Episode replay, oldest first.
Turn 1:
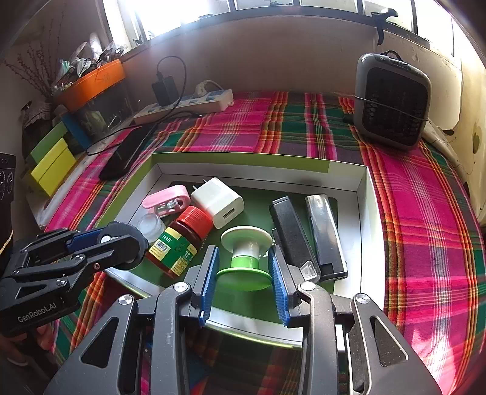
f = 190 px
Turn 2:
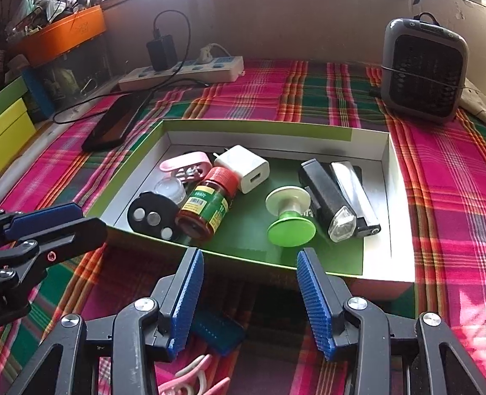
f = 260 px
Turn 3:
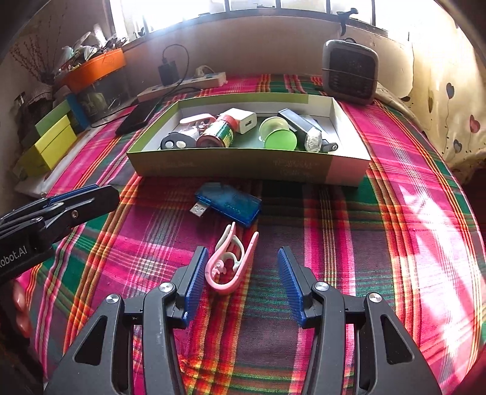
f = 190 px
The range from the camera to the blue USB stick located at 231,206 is 0.140 metres.
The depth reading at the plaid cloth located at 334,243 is 0.126 metres.
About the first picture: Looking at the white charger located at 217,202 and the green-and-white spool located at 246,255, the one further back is the white charger.
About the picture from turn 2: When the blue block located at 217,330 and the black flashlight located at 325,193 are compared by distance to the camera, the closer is the blue block.
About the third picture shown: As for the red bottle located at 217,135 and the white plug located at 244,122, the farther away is the white plug.
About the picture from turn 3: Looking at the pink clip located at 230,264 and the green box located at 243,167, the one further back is the green box.
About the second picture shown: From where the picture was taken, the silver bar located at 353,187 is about 0.199 metres away.
